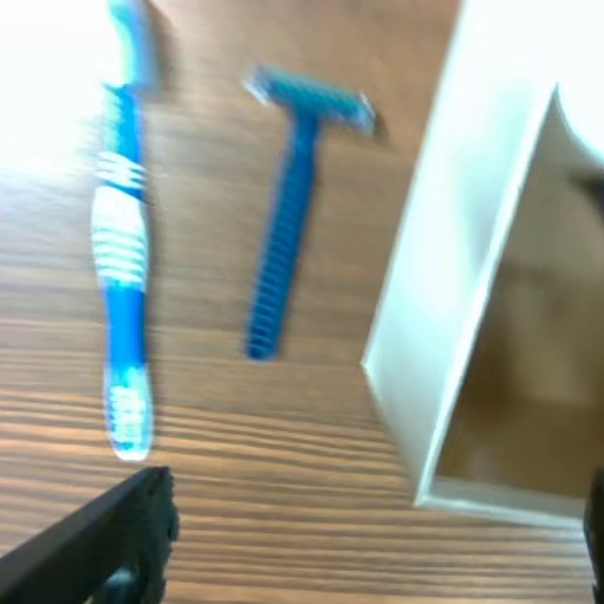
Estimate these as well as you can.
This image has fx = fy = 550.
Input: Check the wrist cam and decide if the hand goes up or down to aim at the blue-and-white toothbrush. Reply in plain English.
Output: It's up.
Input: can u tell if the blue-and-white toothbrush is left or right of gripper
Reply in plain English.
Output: left
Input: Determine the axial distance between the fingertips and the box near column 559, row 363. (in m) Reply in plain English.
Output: The box: 0.155 m.
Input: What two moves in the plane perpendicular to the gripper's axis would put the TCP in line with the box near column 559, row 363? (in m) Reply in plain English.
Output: You'd move 0.086 m right and 0.071 m down.
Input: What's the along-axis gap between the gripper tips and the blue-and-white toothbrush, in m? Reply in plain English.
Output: 0.136 m or so.
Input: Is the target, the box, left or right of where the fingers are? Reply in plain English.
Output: Right, judging by the image.
